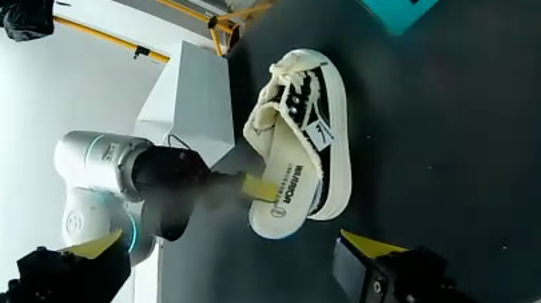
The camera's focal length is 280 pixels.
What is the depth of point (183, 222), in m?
0.350
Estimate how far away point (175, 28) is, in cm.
228.7
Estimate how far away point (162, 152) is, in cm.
35.7
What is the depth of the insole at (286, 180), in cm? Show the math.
True size: about 6.4 cm
Endpoints: (263, 174), (316, 189)
Size in pixels = sqrt((316 - 263)^2 + (189 - 174)^2) = 55 px
Distance = focal length * true size / size in pixels = 280 * 6.4 / 55 = 32.6 cm
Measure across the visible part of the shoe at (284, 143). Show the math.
True size: about 12.3 cm
Endpoints: (251, 146), (346, 140)
Size in pixels = sqrt((346 - 251)^2 + (146 - 140)^2) = 95 px
